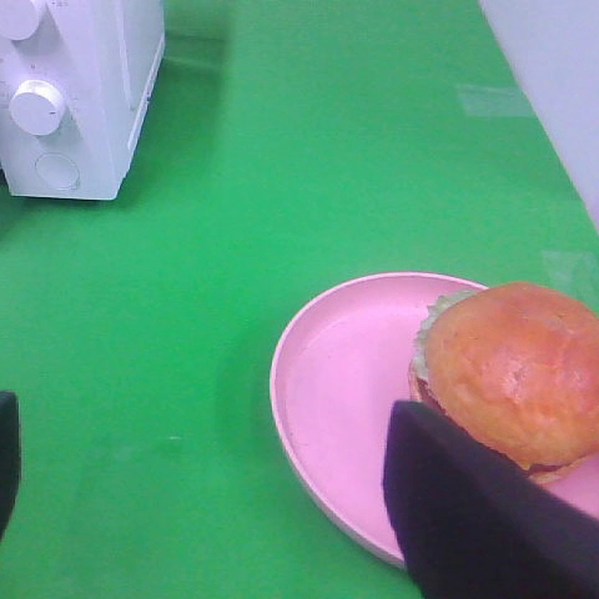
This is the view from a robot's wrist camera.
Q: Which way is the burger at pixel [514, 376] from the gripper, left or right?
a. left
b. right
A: b
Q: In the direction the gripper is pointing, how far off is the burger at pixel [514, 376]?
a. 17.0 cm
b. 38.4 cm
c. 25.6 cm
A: a
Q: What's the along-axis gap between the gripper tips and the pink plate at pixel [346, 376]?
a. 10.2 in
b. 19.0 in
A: a
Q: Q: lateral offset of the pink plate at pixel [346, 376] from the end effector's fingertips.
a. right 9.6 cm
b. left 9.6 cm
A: a
